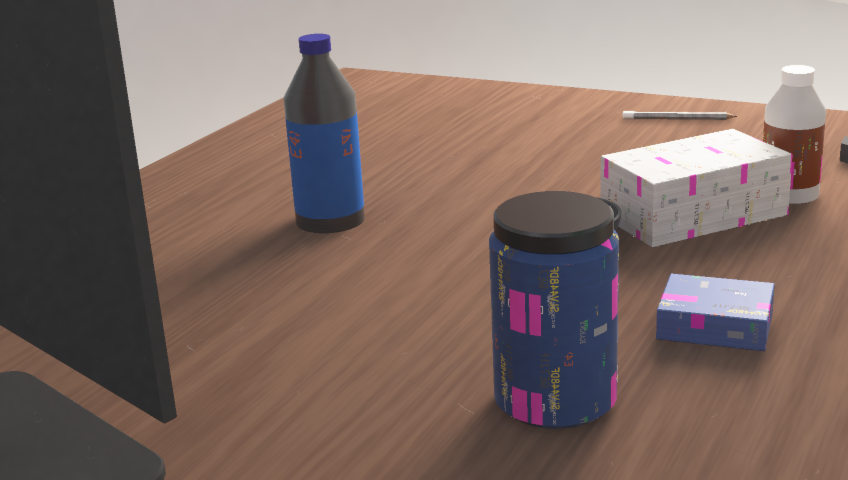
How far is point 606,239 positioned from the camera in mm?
795

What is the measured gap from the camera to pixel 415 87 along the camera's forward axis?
1.640 meters

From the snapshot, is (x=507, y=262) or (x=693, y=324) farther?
(x=693, y=324)

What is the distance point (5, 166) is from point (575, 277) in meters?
0.357

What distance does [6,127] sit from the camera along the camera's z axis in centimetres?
61.6

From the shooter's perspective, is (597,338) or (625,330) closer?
(597,338)

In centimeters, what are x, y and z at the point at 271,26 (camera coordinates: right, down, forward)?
(-63.5, -88.9, 504.1)

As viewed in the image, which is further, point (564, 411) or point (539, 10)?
point (539, 10)

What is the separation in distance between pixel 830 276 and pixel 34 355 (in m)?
0.667

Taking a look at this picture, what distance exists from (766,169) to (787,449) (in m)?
0.399

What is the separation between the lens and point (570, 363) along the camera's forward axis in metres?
0.810

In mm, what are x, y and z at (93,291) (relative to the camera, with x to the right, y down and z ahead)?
(-165, 26, 604)

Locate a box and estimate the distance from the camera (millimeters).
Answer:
(715, 312), 926 millimeters

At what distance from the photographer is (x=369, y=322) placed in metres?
1.000

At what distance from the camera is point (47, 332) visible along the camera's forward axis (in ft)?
2.169

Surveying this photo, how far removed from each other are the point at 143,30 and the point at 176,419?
445.6 centimetres

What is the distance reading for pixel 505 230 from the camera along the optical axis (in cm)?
79.4

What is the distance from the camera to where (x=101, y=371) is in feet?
2.059
